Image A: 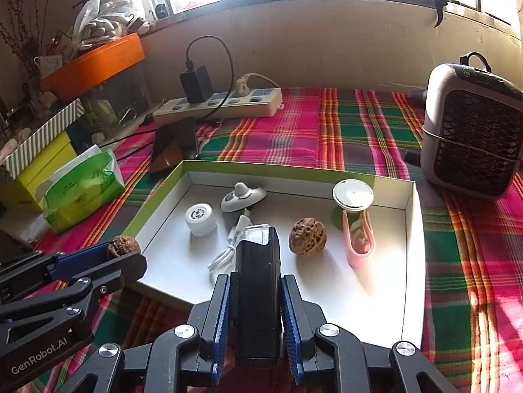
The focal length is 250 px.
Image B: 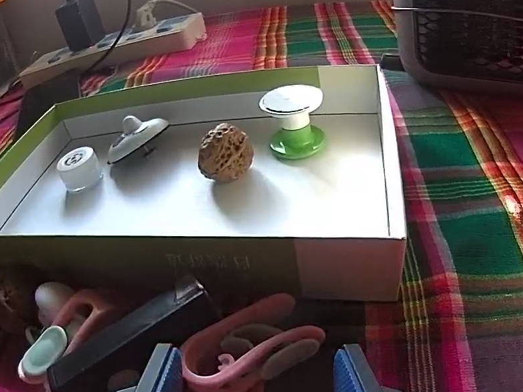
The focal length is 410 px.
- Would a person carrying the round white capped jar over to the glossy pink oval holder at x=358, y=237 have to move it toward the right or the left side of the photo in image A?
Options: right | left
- right
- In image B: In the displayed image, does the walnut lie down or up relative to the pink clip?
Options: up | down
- up
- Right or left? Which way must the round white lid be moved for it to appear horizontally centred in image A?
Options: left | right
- left
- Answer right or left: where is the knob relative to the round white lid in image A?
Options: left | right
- left
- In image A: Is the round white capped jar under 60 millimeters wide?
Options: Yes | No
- Yes
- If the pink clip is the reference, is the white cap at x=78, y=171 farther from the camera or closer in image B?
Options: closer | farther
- farther
